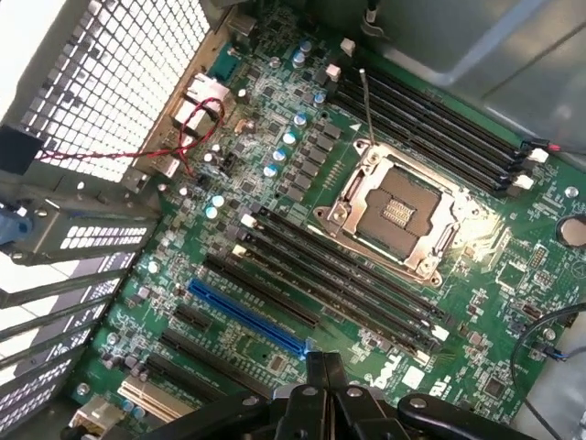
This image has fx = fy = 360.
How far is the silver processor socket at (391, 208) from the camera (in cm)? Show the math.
Actual span ≈ 8.3 cm
Endpoints: (346, 184), (451, 241)
Apparent span = √((451 − 346)² + (241 − 184)²) = 119 px
Distance = focal length × actual span / apparent span = 360 × 8.3 / 119 = 25.1 cm
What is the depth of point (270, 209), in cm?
25.5
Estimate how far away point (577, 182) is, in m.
0.254
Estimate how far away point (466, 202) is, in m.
0.253
